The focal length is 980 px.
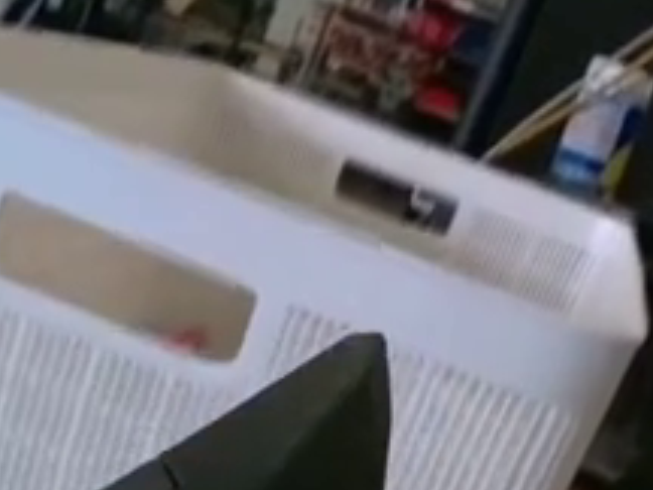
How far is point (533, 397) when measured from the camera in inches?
10.30

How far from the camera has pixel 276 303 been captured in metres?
0.276

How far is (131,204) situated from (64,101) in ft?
0.786

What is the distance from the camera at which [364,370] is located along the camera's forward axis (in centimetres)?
9.9

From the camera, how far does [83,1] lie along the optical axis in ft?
14.946

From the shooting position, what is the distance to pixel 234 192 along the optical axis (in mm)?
278

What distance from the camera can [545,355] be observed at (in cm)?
25.9

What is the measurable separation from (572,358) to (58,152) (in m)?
0.154

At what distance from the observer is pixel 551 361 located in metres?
0.259

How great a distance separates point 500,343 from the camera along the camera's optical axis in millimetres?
261

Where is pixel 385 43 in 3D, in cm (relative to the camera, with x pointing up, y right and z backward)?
(97.3, 29.5, -476.1)

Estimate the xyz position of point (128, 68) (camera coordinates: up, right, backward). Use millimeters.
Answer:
(96, -103, -558)

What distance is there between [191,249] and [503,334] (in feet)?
0.291

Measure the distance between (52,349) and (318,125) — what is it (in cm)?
35.8

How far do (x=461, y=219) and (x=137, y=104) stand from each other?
7.81 inches

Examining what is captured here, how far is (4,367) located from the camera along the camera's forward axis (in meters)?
0.308

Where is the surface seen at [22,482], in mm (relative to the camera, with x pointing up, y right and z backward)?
(-69, -86, -313)
